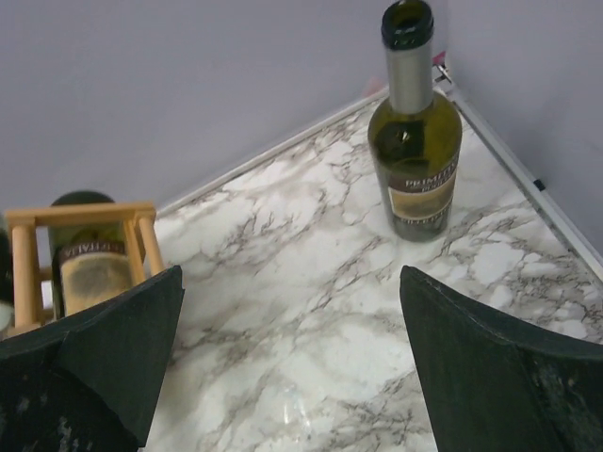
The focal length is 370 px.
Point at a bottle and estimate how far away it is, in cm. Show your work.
Position in the image: (415, 127)
Edge pixels: (373, 115), (460, 126)
Size in pixels = √((460 − 373)² + (126 − 115)²) = 88 px
True size ≈ 6.5 cm
Depth = focal length × true size ÷ size in pixels = 370 × 6.5 ÷ 88 = 27.3 cm
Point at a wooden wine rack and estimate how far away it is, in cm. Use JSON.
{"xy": [137, 216], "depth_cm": 37.5}
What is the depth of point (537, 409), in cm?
6.0
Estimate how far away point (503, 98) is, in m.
0.458
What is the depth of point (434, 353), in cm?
10.8
